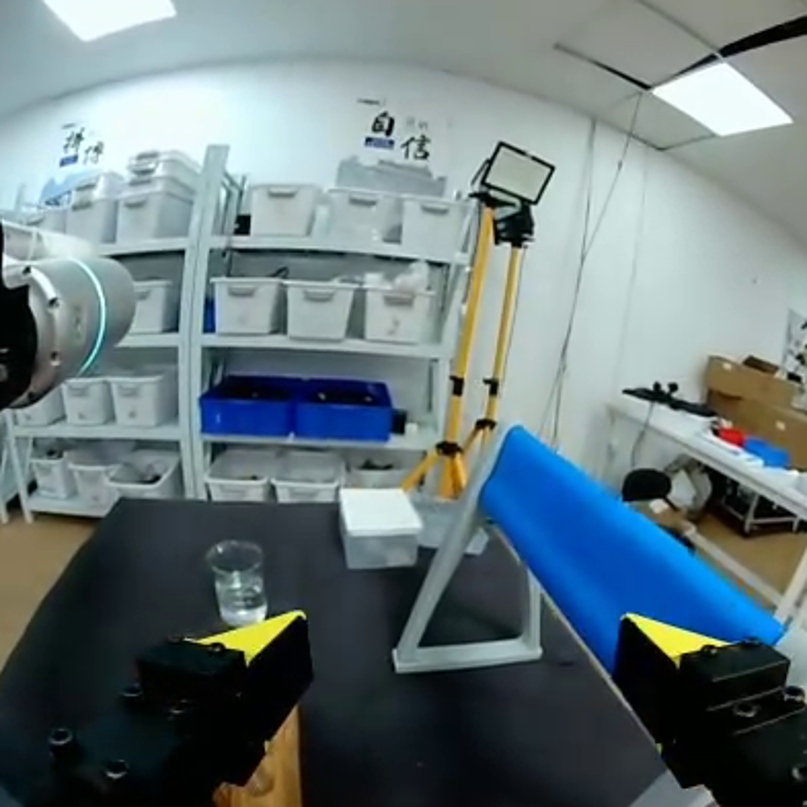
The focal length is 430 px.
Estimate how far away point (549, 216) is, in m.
2.25
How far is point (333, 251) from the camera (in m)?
1.68
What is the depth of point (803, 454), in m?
2.44
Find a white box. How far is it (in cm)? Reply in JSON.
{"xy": [382, 528], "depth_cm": 57.1}
